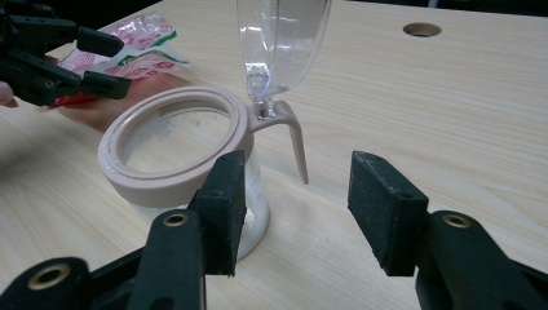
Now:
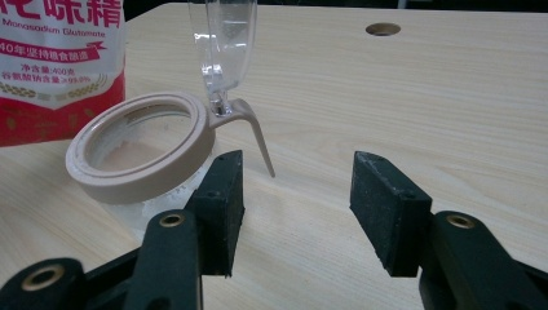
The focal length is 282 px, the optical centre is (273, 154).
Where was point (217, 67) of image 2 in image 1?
[262, 67]
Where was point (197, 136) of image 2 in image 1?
[238, 140]
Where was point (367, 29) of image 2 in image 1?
[405, 28]
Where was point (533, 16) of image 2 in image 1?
out of view
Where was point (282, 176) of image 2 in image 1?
[314, 182]
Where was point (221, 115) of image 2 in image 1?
[263, 118]
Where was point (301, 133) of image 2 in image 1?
[333, 137]
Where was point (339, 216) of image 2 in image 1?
hidden
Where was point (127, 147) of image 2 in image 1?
[158, 143]
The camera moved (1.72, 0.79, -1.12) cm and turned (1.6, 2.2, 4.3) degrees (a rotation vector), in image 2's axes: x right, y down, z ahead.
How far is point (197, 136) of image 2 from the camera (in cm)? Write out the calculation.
Match in image 1: (238, 140)
Lens distortion: small
Corrected for the turn = (238, 140) rotated by (-1.6, -2.2, -4.3) degrees = (226, 151)
Parallax in x = 226 - 197 = 29 px
Pixels from centre = 226 - 273 = -47 px
Depth = (focal length * move right - pixels from centre * move ahead) / parallax = (282 * 1.72 - (-47) * (-1.12)) / 29 = (485.04 - 52.64) / 29 = 432.4 / 29 = 14.9 cm
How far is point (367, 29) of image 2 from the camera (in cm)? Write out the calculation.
Match in image 1: (405, 28)
Lens distortion: small
Corrected for the turn = (405, 28) rotated by (-1.6, -2.2, -4.3) degrees = (381, 30)
Parallax in x = 381 - 367 = 14 px
Pixels from centre = 381 - 273 = 108 px
Depth = (focal length * move right - pixels from centre * move ahead) / parallax = (282 * 1.72 - 108 * (-1.12)) / 14 = (485.04 - (-120.96)) / 14 = 606 / 14 = 43.3 cm
